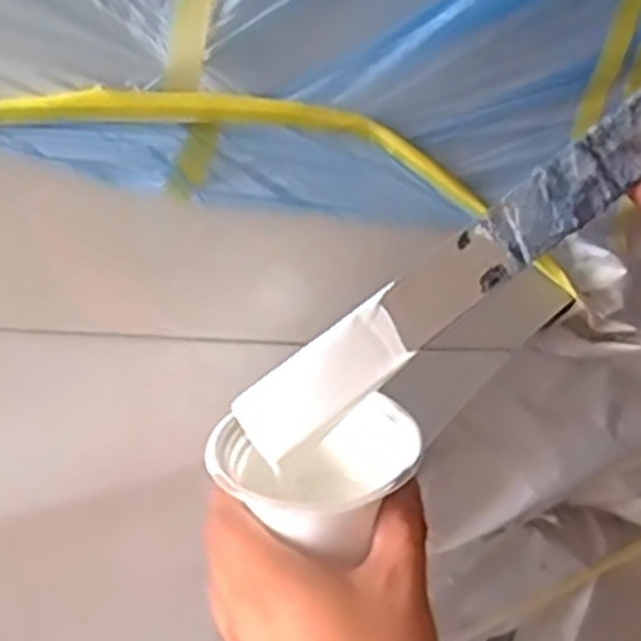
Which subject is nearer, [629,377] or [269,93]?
[269,93]

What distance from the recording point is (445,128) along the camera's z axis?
1.405 ft

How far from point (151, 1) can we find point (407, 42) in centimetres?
11.4

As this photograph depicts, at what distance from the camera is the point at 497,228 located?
386 mm

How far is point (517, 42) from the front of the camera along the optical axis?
1.375 feet

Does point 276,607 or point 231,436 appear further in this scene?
point 231,436

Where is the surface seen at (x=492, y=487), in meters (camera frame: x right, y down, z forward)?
(0.118, 0.114, 0.615)

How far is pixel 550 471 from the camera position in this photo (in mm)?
610

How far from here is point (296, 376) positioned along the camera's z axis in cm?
38.7

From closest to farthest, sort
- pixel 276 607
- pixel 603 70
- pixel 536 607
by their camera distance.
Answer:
pixel 276 607, pixel 603 70, pixel 536 607

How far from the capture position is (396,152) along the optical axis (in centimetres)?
42.0

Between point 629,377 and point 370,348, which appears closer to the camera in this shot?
point 370,348

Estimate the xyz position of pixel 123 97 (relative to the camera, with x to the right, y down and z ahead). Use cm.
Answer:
(-8.0, -9.1, 36.7)

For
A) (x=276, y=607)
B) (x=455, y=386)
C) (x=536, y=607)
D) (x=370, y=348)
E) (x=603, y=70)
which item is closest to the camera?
(x=276, y=607)

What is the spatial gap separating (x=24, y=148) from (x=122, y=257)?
0.664ft

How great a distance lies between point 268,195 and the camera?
1.324 feet

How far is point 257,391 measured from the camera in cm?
38.7

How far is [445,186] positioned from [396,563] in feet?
0.60

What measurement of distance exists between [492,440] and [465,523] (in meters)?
0.06

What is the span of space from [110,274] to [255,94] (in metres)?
0.21

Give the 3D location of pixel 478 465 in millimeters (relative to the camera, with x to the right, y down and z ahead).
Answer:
(108, 98, 610)

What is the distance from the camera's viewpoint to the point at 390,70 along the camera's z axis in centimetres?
40.3

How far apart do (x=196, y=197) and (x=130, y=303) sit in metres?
0.17
